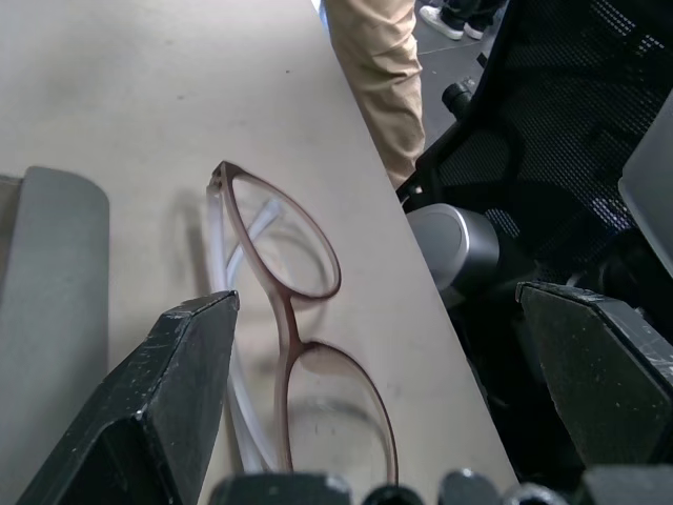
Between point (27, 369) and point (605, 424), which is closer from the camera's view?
point (605, 424)

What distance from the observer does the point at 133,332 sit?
12.3cm

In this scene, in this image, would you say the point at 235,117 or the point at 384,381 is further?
the point at 235,117

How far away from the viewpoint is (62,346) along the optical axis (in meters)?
0.112

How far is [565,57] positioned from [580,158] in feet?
0.344

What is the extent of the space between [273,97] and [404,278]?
0.369 feet

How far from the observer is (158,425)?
0.061m

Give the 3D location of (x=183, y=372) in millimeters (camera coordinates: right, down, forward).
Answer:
(-26, 20, 69)

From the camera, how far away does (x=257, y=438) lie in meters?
0.122

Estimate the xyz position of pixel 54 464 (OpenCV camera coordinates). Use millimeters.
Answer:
(-37, 28, 54)

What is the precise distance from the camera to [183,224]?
15.0cm

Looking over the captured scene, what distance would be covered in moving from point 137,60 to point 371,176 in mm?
123

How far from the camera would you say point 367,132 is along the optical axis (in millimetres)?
209

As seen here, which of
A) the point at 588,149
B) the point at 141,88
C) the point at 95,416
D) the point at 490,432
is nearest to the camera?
the point at 95,416

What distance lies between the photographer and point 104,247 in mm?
136

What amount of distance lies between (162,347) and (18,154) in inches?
4.73

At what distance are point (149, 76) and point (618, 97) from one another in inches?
16.33

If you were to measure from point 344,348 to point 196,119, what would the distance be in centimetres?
11.9

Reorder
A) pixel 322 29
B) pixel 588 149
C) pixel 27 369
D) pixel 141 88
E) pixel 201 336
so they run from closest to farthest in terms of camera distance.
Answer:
pixel 201 336 → pixel 27 369 → pixel 141 88 → pixel 322 29 → pixel 588 149

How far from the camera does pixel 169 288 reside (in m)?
0.136

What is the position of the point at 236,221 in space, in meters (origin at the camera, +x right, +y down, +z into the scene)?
(-0.035, -0.012, 0.146)

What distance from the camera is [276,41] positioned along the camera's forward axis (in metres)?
0.234

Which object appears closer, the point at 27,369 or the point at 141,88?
the point at 27,369
